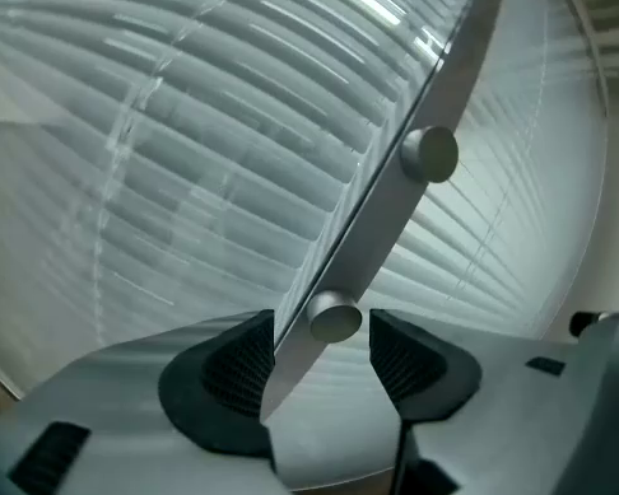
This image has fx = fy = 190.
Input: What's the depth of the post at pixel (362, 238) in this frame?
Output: Approx. 10.2 centimetres
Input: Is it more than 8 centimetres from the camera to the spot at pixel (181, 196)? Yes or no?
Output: Yes
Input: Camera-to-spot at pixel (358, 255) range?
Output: Approx. 10.6 centimetres
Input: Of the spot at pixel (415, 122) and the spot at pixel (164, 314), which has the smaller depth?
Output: The spot at pixel (415, 122)
